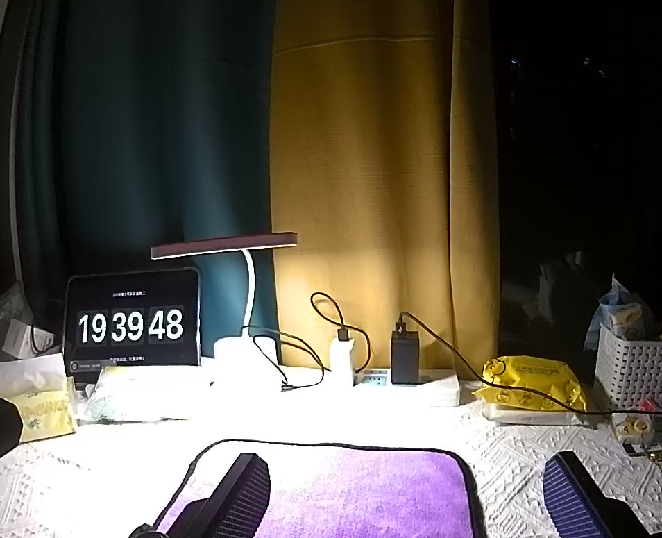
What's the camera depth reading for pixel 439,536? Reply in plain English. Measured from the camera, pixel 439,536 is 30.2 cm away.
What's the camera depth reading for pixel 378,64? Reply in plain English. Measured from the camera, pixel 378,64 is 51.6 cm away.
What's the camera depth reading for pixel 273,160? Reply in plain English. Measured from the camera, pixel 273,160 is 60.2 cm away.
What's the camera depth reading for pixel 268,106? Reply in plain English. Measured from the camera, pixel 268,106 is 60.8 cm away.
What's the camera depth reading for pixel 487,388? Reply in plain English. Measured from the camera, pixel 487,388 is 47.5 cm away.
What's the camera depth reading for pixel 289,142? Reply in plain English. Measured from the camera, pixel 289,142 is 58.6 cm away.
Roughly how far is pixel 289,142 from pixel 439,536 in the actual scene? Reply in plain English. The Euclidean distance from pixel 289,142 to pixel 439,536 measures 51.5 cm.
